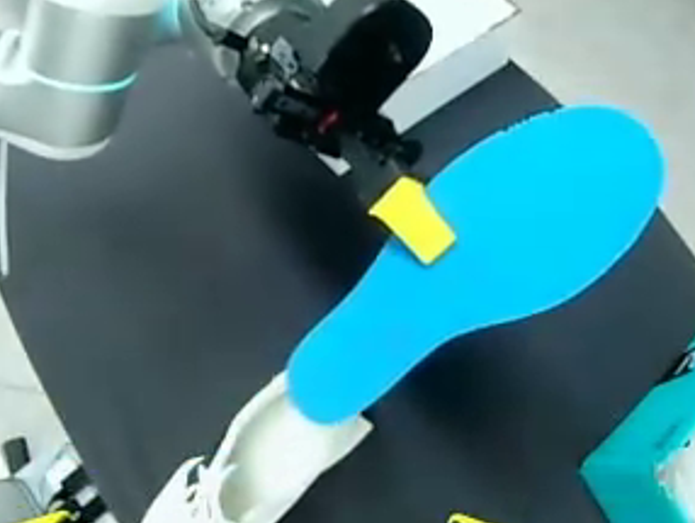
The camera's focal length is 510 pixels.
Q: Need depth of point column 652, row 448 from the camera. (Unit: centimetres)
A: Maybe 35 centimetres.
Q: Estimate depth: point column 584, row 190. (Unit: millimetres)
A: I'd say 218 millimetres.
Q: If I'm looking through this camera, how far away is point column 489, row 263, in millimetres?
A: Somewhere near 245 millimetres.
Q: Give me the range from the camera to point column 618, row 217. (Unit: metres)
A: Close to 0.21 metres.
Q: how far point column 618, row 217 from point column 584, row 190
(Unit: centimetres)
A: Roughly 2 centimetres.
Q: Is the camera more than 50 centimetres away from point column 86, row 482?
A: Yep
